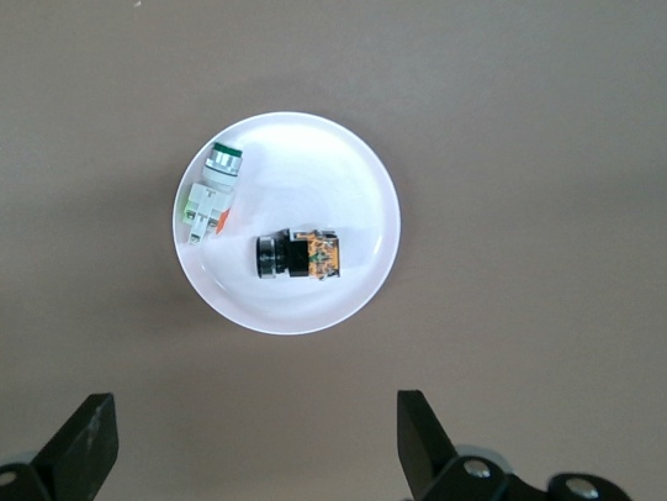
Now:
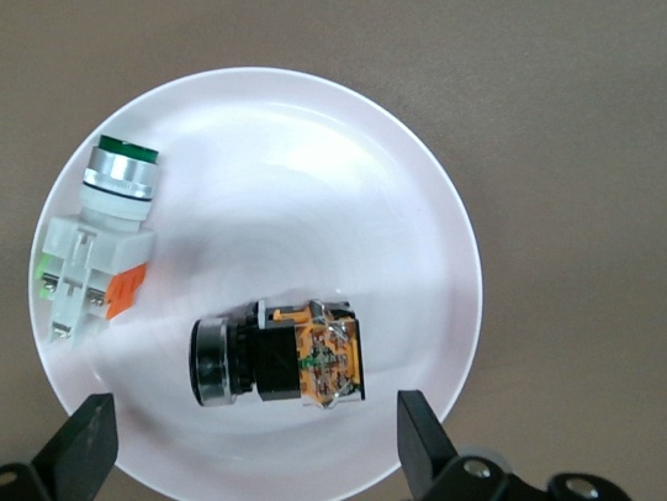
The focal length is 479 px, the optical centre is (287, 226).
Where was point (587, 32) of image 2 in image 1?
[463, 99]
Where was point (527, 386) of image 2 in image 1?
[422, 278]
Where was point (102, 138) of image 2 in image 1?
[216, 144]
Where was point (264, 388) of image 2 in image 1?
[291, 269]
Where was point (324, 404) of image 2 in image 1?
[320, 278]
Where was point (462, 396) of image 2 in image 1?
[390, 282]
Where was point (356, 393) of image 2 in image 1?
[336, 274]
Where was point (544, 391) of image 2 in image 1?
[431, 281]
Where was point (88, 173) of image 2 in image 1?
[208, 161]
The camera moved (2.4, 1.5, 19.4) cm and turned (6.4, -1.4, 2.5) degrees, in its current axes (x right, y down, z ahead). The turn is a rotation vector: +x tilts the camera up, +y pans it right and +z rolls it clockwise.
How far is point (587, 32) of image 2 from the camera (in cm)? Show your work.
In image 1: (463, 99)
Lens distortion: small
Corrected for the turn = (463, 99) rotated by (-6.4, 1.4, -2.5) degrees = (468, 146)
Parallax in x = 468 − 587 = -119 px
Pixels from centre = 468 − 287 = 181 px
Depth = (focal length × move right − pixels from centre × move ahead) / parallax = (479 × 2.4 − 181 × 19.4) / (-119) = (1149.6 − 3511.4) / (-119) = -2361.8 / (-119) = 19.8 cm
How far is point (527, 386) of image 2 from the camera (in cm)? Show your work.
In image 1: (422, 278)
Lens distortion: small
Corrected for the turn = (422, 278) rotated by (-6.4, 1.4, -2.5) degrees = (441, 327)
Parallax in x = 441 − 527 = -86 px
Pixels from centre = 441 − 287 = 154 px
Depth = (focal length × move right − pixels from centre × move ahead) / parallax = (479 × 2.4 − 154 × 19.4) / (-86) = (1149.6 − 2987.6) / (-86) = -1838 / (-86) = 21.4 cm
